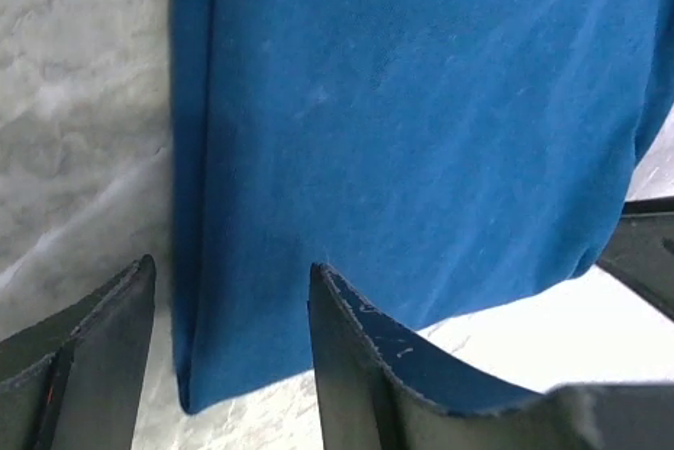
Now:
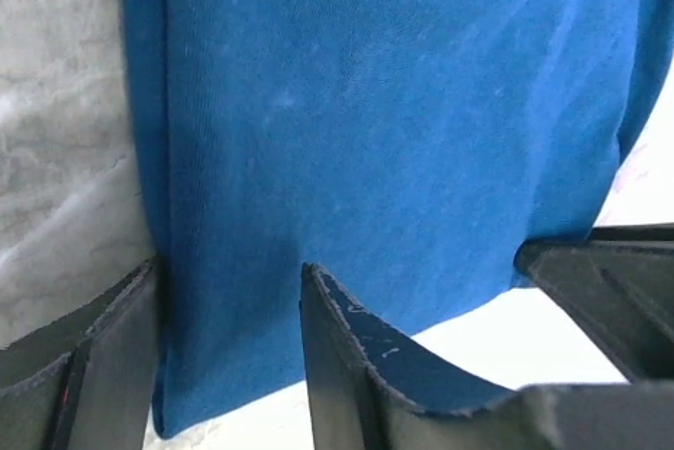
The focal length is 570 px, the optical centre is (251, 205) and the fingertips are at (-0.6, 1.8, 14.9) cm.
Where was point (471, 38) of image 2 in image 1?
[498, 40]
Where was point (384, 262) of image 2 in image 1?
[405, 255]
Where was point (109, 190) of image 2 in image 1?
[150, 177]
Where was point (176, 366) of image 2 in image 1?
[202, 345]
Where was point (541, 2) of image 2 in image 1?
[565, 6]
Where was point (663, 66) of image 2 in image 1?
out of view
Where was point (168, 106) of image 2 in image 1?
[209, 97]
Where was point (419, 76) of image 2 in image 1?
[447, 75]
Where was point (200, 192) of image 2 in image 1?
[234, 180]
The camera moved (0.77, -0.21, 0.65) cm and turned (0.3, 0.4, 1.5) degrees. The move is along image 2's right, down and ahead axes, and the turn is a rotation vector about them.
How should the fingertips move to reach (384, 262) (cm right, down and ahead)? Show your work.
In image 1: (405, 255)
Lens distortion: small
Without the rotation = (405, 255) rotated by (-0.3, -0.4, -1.5) degrees = (402, 254)
Shift in x = 402 - 384 = 18 px
Pixels from centre = 402 - 251 = 151 px
Depth = (focal length · move right - pixels from centre · move ahead) / shift = (570 · 0.77 - 151 · 0.65) / 18 = (438.9 - 98.15) / 18 = 340.75 / 18 = 18.9 cm
Right of the camera = (x - centre x) · depth / focal length = (384 - 251) · 18.9 / 570 = 4.4 cm
Down from the camera = (y - centre y) · depth / focal length = (262 - 205) · 18.9 / 570 = 1.9 cm
From the fingertips = (right, down, depth) - fingertips = (4.4, 1.9, 18.9) - (-0.6, 1.8, 14.9) = (5.0, 0.1, 4.0) cm
Would closing now pinch that exact spot? no
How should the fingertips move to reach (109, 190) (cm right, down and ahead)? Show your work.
In image 1: (150, 177)
Lens distortion: small
Without the rotation = (150, 177) rotated by (-0.3, -0.4, -1.5) degrees = (145, 183)
Shift in x = 145 - 109 = 36 px
Pixels from centre = 145 - 251 = -106 px
Depth = (focal length · move right - pixels from centre · move ahead) / shift = (570 · 0.77 - (-106) · 0.65) / 36 = (438.9 - (-68.9)) / 36 = 507.8 / 36 = 14.1 cm
Right of the camera = (x - centre x) · depth / focal length = (109 - 251) · 14.1 / 570 = -3.5 cm
Down from the camera = (y - centre y) · depth / focal length = (190 - 205) · 14.1 / 570 = -0.4 cm
From the fingertips = (right, down, depth) - fingertips = (-3.5, -0.4, 14.1) - (-0.6, 1.8, 14.9) = (-2.9, -2.2, -0.8) cm
Would closing now pinch that exact spot? no
